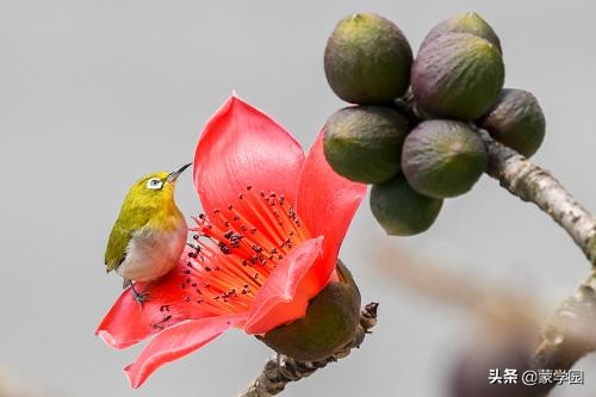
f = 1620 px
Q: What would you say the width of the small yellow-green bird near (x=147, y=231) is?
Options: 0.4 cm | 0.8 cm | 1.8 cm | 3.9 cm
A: 3.9 cm
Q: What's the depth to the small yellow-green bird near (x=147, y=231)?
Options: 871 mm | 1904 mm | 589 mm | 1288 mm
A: 871 mm
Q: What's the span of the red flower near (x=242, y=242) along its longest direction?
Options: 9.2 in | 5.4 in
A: 5.4 in
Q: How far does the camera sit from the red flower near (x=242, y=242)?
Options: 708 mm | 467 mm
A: 708 mm
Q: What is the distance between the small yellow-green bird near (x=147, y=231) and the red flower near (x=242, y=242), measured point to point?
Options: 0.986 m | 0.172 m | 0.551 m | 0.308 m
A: 0.172 m
